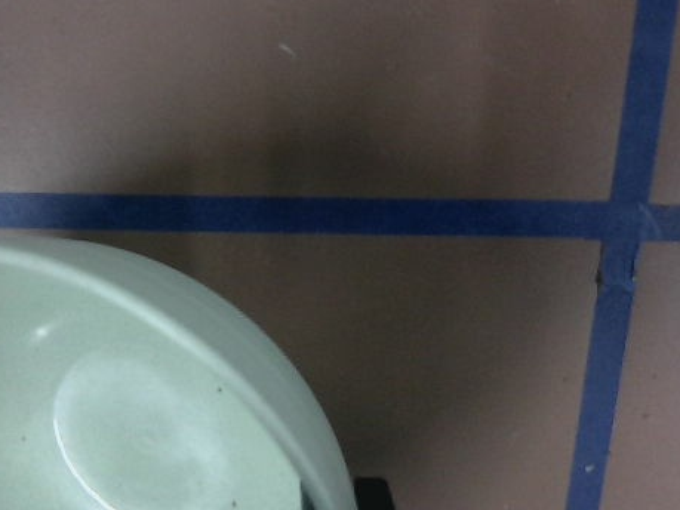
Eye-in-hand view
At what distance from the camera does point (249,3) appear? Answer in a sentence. Along the camera's viewing axis, point (249,3) is 17 cm out.
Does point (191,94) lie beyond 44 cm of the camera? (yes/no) No
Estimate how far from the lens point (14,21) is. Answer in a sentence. From where the picture was taken, point (14,21) is about 17 cm away.
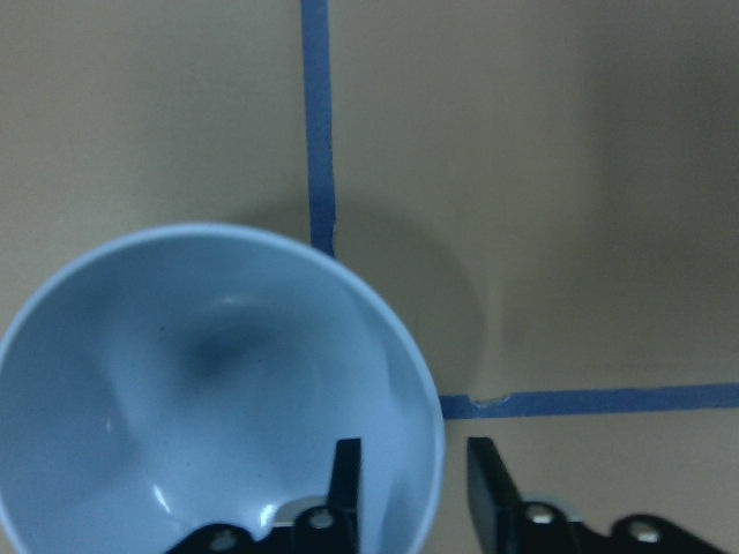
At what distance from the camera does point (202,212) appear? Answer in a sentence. Along the camera's viewing axis, point (202,212) is 21 cm out.
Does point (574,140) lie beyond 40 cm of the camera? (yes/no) No
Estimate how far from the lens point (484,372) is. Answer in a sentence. From where the picture was taken, point (484,372) is about 21 cm away.
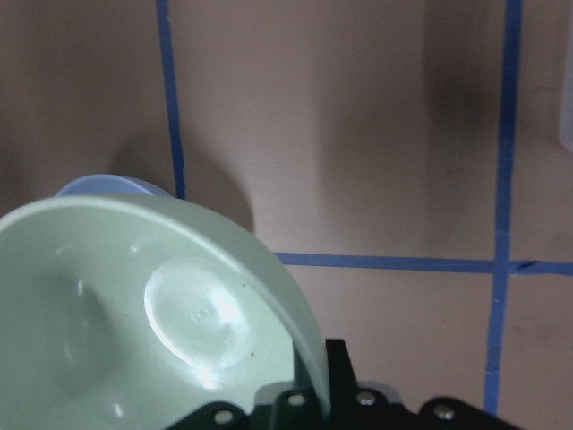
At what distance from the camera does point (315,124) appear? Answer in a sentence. Along the camera's viewing axis, point (315,124) is 31 cm out.
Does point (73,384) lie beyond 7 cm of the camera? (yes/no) Yes
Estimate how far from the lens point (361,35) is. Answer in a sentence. From where the picture was taken, point (361,35) is about 29 cm away.
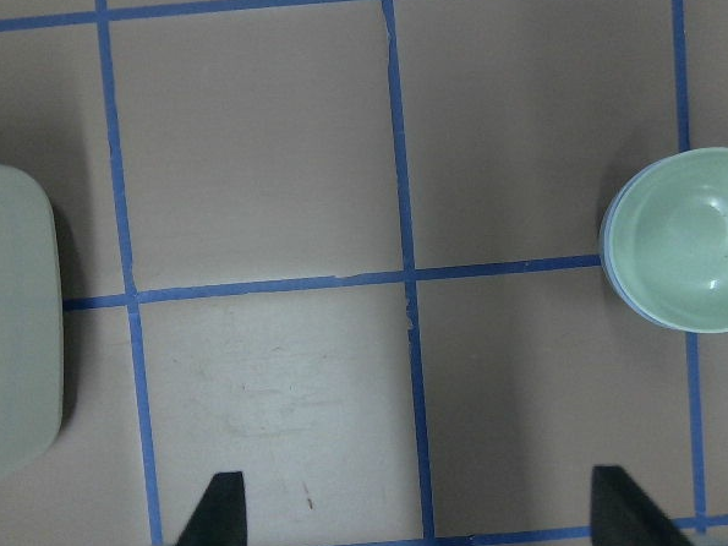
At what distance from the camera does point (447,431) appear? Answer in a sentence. Along the camera's viewing axis, point (447,431) is 50 cm out.
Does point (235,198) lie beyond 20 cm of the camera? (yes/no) Yes
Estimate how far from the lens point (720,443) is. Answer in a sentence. From where the picture was taken, point (720,443) is about 49 cm away.
